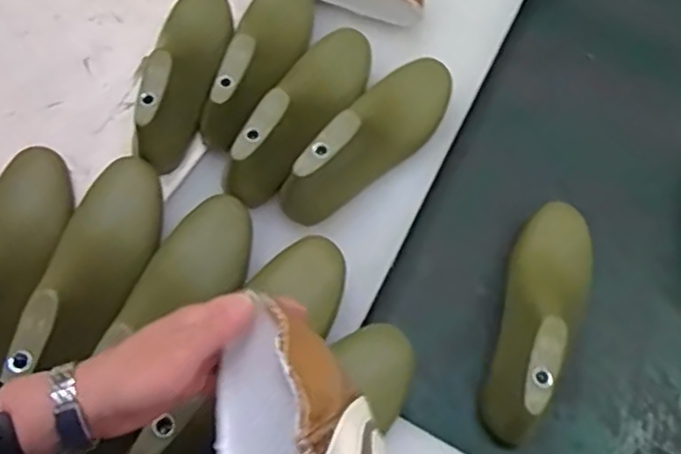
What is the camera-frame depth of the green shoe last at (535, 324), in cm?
66.0
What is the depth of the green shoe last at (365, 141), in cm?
70.6
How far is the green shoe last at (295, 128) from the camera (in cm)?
72.1
